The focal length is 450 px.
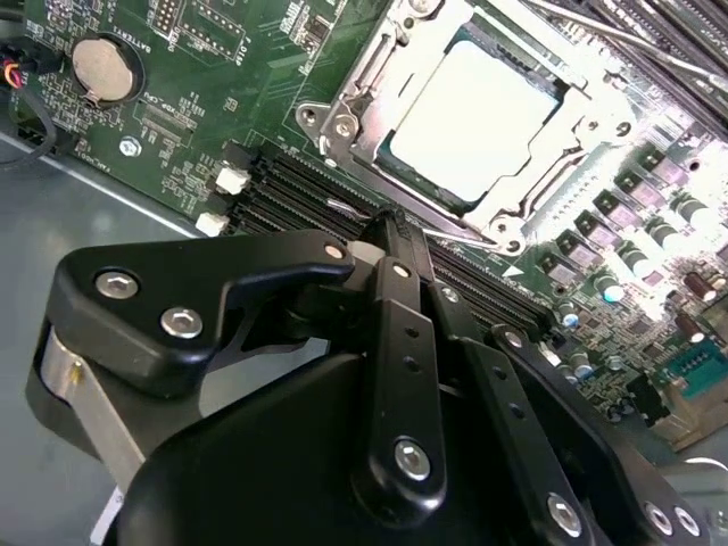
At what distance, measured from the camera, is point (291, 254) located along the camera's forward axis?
103 millimetres

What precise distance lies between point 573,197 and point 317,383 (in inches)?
5.36

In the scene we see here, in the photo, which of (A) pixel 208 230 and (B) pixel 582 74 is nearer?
(B) pixel 582 74

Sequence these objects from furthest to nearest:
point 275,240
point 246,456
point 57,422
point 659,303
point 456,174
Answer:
1. point 659,303
2. point 456,174
3. point 275,240
4. point 57,422
5. point 246,456

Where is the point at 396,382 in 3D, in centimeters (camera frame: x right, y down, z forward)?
(0.6, 1.9, 7.6)

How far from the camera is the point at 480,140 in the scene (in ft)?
0.51

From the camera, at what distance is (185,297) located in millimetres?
77

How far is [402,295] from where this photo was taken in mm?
107

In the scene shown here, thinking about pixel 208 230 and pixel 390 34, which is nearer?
pixel 390 34

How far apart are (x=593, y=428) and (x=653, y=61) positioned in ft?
0.39

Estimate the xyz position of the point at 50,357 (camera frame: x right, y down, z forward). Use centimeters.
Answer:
(-5.2, 1.5, 7.5)

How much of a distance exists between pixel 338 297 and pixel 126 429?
5.5cm

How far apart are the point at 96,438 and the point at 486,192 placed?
141 mm

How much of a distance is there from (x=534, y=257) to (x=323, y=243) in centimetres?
10.9

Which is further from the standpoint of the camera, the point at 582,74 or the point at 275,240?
the point at 582,74

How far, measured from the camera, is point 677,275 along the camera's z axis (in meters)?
0.19

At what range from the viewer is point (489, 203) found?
167 millimetres

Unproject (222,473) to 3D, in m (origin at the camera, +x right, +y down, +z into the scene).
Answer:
(-0.018, 0.026, 0.057)

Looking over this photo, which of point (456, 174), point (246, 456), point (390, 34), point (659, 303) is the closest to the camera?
point (246, 456)

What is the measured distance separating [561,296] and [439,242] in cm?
6.0

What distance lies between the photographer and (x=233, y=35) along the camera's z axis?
0.486 ft

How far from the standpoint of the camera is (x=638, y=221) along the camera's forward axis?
17.1cm

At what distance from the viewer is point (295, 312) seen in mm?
106
